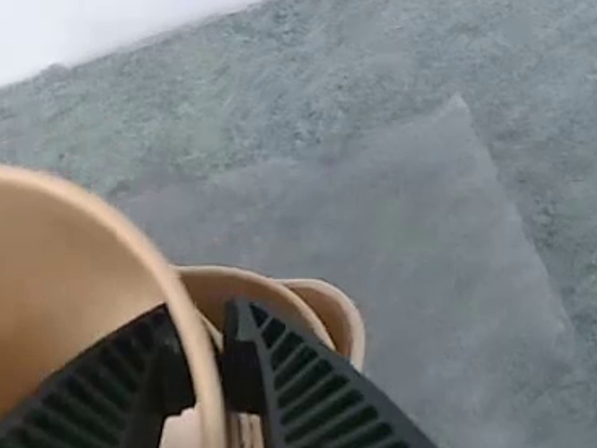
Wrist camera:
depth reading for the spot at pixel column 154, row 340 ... 4.7in
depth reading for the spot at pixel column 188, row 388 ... 4.8in
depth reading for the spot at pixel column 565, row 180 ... 15.2in
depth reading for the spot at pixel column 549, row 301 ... 14.1in
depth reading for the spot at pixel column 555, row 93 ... 16.1in
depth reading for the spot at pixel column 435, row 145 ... 15.7in
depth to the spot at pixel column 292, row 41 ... 17.4in
